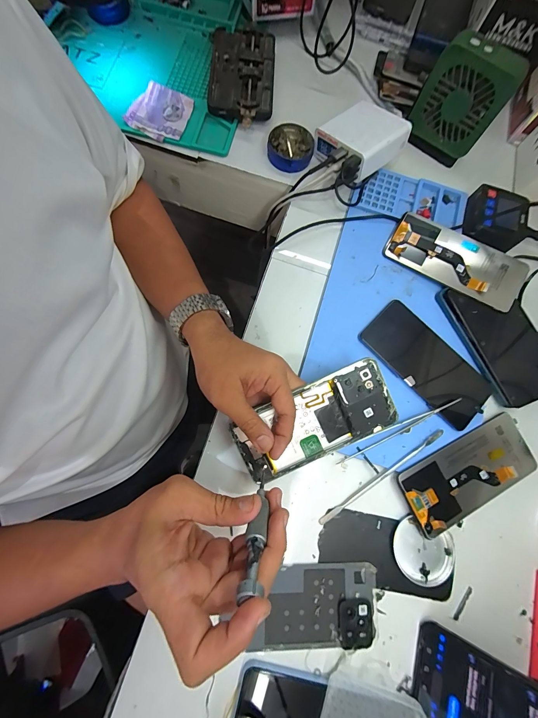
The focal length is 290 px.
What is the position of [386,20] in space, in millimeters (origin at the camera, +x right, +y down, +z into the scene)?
(173, -497, 429)

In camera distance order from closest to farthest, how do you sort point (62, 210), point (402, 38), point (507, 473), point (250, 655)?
point (62, 210) < point (250, 655) < point (507, 473) < point (402, 38)

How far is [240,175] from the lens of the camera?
39.8cm

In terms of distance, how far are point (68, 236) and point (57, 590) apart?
27.5 cm

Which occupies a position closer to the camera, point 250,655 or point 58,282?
point 58,282

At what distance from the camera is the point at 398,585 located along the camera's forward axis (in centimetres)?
30.4

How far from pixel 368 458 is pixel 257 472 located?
125 mm

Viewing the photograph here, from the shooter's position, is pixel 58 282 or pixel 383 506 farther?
pixel 383 506

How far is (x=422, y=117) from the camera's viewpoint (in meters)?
0.384

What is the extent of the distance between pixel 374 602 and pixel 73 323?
1.287 feet

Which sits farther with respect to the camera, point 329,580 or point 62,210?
point 329,580

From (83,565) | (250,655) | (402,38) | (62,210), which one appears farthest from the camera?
(402,38)

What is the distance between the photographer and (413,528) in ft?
1.043

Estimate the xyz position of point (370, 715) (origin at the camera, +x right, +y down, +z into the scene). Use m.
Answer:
(0.094, 0.332, 0.271)

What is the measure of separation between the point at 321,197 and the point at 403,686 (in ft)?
1.806

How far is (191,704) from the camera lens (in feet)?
0.891

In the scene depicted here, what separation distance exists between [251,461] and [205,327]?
14.3 cm

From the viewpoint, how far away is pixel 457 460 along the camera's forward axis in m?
0.328

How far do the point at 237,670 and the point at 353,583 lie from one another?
136 mm

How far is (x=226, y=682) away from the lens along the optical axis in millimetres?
276

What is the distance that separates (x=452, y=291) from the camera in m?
0.359

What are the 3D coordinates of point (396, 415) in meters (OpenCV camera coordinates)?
(0.132, 0.058, 0.302)

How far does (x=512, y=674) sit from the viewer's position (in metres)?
0.251
